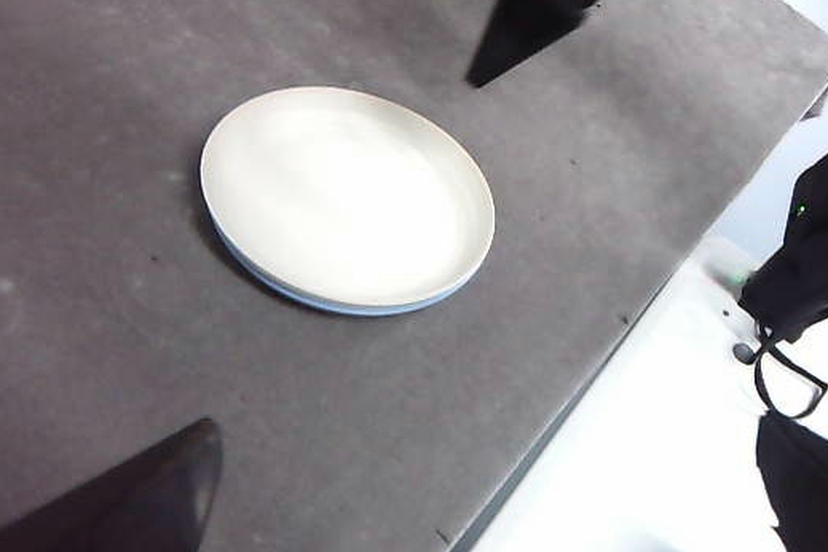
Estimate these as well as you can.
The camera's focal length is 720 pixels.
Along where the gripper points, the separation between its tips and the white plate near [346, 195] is 41.2 centimeters.
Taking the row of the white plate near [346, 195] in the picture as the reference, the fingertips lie below it.
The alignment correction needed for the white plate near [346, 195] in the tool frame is 10.8 centimeters to the left and 7.1 centimeters down.
